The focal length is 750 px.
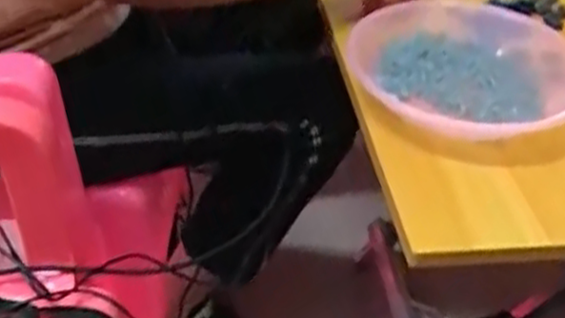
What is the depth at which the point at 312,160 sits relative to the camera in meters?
0.764

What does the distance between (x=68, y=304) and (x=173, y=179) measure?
215mm

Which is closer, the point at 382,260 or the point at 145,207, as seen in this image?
the point at 145,207

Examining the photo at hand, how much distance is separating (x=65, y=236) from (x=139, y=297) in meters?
0.200

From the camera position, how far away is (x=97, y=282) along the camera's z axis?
0.692 metres

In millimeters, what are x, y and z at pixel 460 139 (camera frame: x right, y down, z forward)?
(133, -15, 565)

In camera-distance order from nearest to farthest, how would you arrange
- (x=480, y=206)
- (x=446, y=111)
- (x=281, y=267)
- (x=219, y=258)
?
(x=480, y=206) < (x=446, y=111) < (x=219, y=258) < (x=281, y=267)

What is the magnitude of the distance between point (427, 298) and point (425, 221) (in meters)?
0.582

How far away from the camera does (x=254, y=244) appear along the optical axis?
813mm

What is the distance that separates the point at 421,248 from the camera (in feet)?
1.636

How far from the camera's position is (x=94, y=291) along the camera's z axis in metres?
0.679

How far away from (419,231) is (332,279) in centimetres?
57.7

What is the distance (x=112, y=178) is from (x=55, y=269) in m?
0.134

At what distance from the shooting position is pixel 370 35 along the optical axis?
64.4cm

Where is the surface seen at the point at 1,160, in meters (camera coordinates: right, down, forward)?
(-0.262, 0.001, 0.691)

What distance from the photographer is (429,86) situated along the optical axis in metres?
0.620

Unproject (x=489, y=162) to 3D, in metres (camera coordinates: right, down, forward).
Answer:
(0.152, 0.002, 0.560)

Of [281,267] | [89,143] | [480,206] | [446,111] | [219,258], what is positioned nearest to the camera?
[480,206]

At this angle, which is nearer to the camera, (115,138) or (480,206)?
(480,206)

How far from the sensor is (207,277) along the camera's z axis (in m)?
0.853

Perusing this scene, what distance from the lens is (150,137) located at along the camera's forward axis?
76.3 centimetres

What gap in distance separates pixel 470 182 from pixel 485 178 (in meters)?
0.016

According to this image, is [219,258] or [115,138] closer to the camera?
[115,138]
